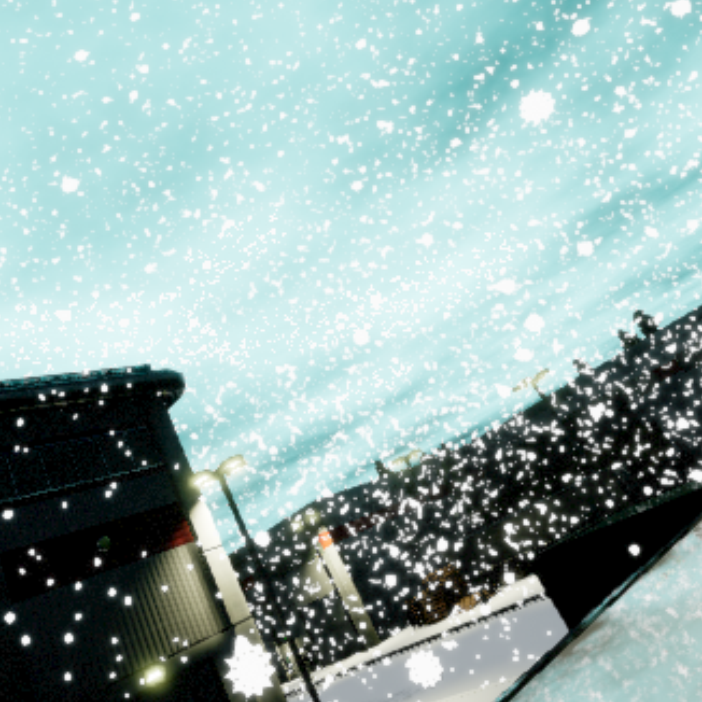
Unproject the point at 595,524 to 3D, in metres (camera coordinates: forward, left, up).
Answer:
(16.46, -4.89, -3.48)

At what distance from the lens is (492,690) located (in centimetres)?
2417

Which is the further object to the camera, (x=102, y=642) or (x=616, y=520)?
(x=102, y=642)

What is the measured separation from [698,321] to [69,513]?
53798mm

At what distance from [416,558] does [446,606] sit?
42.0 ft

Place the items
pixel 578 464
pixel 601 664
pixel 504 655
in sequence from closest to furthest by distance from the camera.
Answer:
pixel 601 664 → pixel 504 655 → pixel 578 464

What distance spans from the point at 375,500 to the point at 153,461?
130ft

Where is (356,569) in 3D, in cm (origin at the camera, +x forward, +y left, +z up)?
(5731, 42, -1652)

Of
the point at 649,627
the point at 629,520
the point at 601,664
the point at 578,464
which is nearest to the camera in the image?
the point at 601,664

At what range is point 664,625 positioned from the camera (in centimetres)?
350

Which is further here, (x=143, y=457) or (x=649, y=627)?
(x=143, y=457)

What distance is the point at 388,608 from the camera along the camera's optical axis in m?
57.6

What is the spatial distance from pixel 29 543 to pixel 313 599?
41.0 meters

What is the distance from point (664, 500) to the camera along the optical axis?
47.0ft

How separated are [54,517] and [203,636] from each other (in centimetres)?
625

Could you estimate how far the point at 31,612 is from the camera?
19.7 meters

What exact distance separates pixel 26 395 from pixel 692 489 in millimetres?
18206

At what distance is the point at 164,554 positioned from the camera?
23.8m

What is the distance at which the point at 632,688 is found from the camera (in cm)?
285

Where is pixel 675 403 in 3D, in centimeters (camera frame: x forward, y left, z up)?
(6313, -2524, -353)

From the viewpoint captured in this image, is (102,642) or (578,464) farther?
(578,464)

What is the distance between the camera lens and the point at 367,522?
200 ft

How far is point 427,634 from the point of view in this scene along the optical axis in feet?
153
